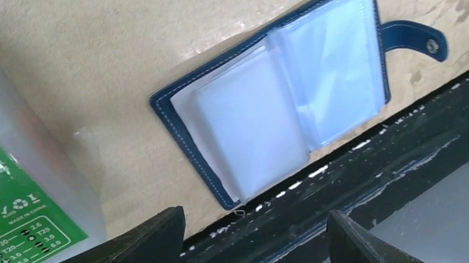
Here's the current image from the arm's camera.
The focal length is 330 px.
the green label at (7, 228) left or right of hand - Left.
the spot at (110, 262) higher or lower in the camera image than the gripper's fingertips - Lower.
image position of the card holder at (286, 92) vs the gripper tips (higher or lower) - Higher.
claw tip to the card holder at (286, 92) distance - 9 cm.
